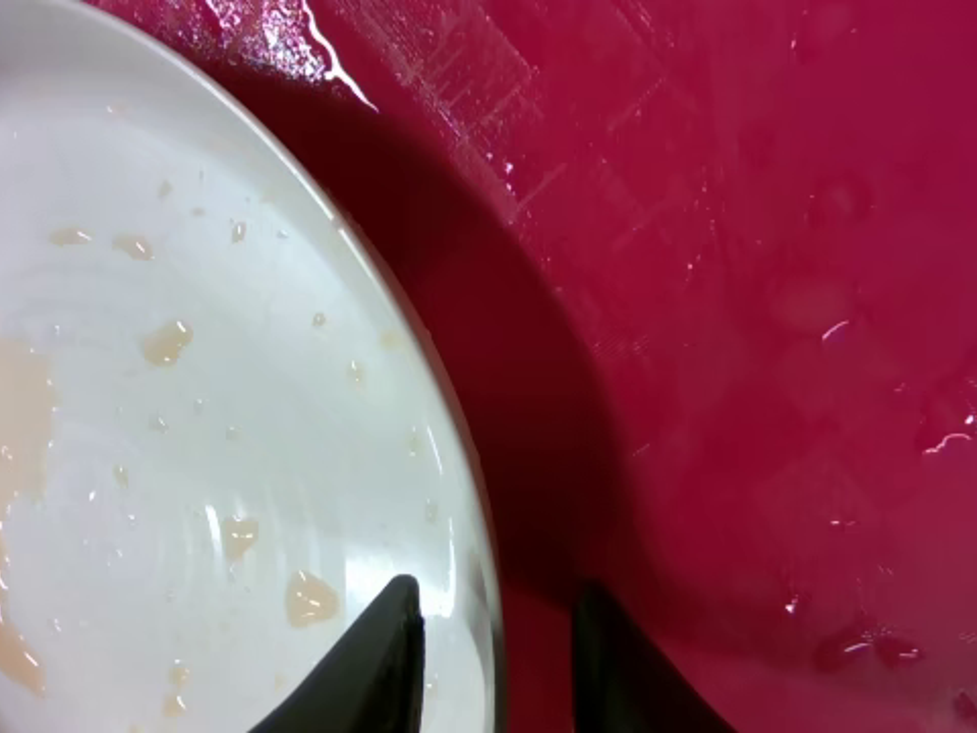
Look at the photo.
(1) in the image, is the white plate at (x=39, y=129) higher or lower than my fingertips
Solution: Higher.
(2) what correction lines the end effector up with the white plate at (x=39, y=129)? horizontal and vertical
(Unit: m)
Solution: 0.080 m to the left and 0.061 m up.
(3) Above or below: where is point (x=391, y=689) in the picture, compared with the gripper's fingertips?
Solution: Below.
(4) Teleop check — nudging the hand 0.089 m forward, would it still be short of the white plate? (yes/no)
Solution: No.
